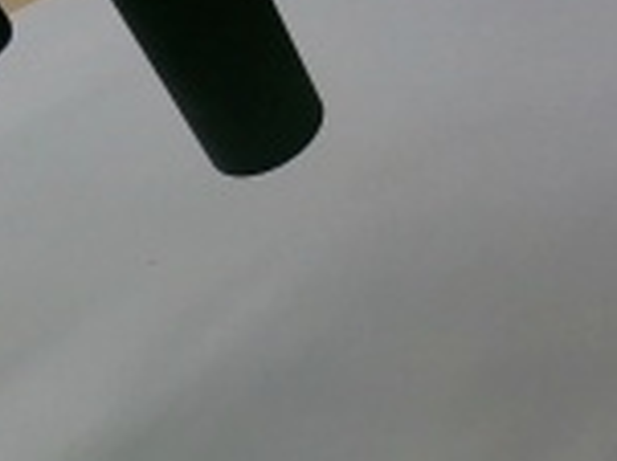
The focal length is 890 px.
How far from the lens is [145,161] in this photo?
380 mm

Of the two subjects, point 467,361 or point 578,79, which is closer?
point 467,361

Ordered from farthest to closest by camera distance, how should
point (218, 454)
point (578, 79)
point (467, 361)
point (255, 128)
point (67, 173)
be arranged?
point (578, 79), point (67, 173), point (467, 361), point (218, 454), point (255, 128)

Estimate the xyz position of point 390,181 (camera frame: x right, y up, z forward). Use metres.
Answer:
(0.030, 0.019, 0.365)

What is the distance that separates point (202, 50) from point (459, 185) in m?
0.225

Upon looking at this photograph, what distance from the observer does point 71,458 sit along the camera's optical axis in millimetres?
246

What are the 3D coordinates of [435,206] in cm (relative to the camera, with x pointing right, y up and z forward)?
(4.5, 0.8, 35.1)

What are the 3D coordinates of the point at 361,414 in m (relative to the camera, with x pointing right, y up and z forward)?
(0.014, -0.054, 0.264)

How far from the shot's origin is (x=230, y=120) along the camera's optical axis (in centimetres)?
15.9

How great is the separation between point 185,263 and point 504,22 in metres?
0.243

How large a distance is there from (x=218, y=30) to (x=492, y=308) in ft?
0.590

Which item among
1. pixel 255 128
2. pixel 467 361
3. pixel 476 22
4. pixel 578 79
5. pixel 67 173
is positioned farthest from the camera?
pixel 476 22

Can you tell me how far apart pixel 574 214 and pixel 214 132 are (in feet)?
0.709

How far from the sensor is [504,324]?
29.7cm

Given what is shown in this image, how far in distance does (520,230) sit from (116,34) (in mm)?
259

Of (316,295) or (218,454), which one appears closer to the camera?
(218,454)

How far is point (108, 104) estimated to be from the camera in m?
0.422

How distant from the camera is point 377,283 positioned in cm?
31.3

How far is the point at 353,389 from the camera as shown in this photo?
0.892 feet

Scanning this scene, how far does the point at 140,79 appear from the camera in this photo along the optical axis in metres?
0.443

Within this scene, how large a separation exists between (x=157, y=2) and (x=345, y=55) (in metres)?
0.322

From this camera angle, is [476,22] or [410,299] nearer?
[410,299]

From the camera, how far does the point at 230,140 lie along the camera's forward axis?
6.41 inches
